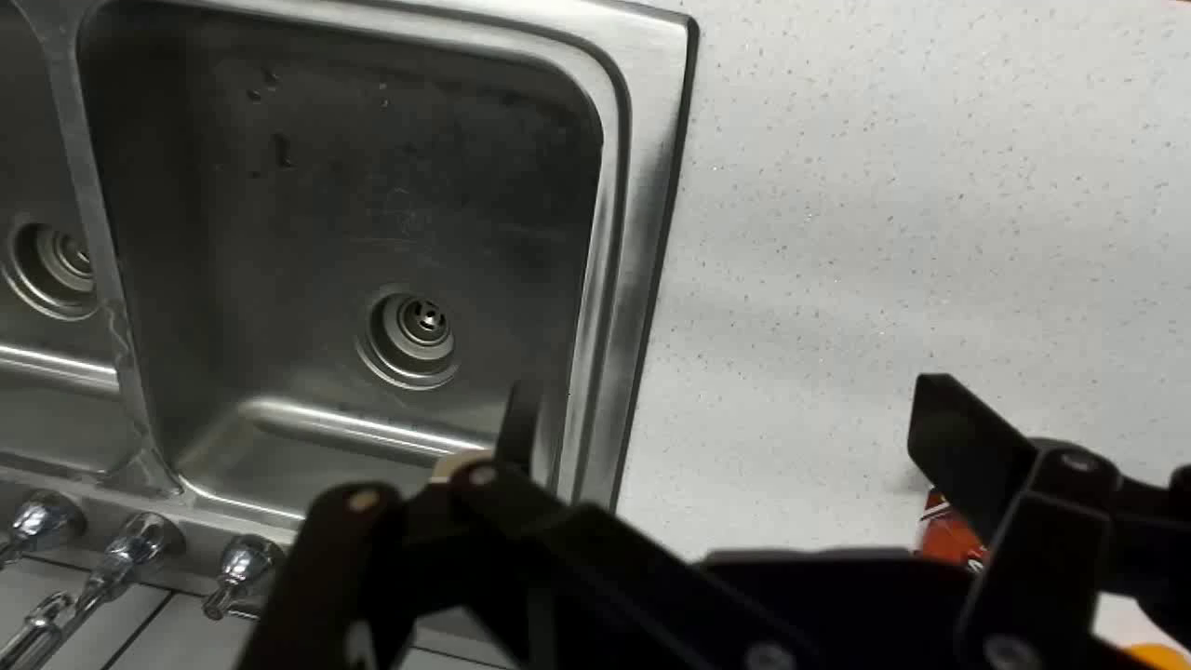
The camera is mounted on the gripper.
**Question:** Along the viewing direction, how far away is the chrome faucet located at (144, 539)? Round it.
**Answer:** 63 centimetres

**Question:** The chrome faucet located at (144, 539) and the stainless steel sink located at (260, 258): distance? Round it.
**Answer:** 28 centimetres

